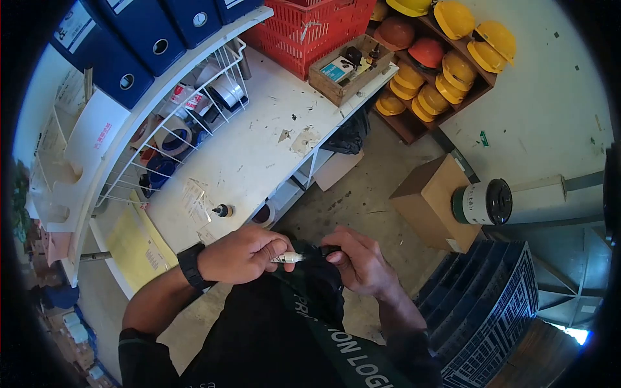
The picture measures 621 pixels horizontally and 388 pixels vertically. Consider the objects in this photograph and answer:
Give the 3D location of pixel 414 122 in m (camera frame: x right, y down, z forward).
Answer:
(0.790, -0.569, 1.398)

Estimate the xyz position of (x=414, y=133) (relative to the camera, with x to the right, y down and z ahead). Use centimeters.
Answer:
(79.0, -48.2, 142.1)

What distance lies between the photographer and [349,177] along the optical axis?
1.428 metres

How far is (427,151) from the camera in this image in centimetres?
149.0

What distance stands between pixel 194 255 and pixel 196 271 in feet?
0.073

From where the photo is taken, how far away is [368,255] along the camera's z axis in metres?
0.232

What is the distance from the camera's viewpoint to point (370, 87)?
49.6 cm

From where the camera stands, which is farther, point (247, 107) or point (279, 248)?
point (247, 107)

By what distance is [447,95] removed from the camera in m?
0.788

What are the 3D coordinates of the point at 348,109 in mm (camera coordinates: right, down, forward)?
(85, -219, 484)

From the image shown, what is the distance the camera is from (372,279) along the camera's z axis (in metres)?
0.235

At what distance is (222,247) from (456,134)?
5.549 feet

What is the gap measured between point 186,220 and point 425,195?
1.052m

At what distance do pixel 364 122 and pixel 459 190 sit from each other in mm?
707

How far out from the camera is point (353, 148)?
80.3 centimetres

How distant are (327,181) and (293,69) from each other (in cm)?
61.3

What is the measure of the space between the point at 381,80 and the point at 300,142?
311 millimetres

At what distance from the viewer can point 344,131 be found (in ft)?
2.592

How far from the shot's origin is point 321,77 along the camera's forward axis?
0.415 m
